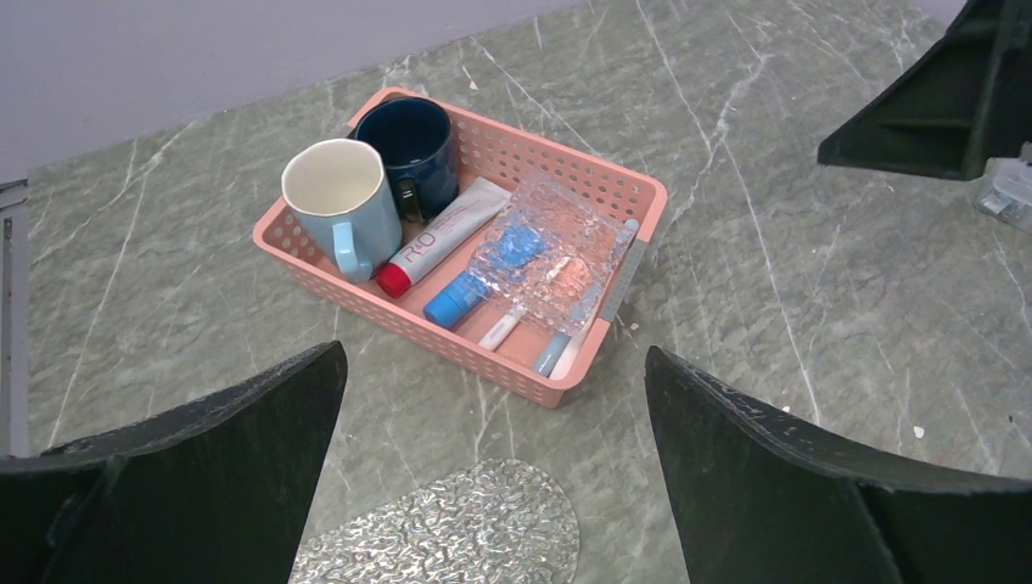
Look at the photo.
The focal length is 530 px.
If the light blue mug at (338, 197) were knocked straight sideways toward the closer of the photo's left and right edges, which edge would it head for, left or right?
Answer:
left
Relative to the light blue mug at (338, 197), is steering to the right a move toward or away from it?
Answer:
away from
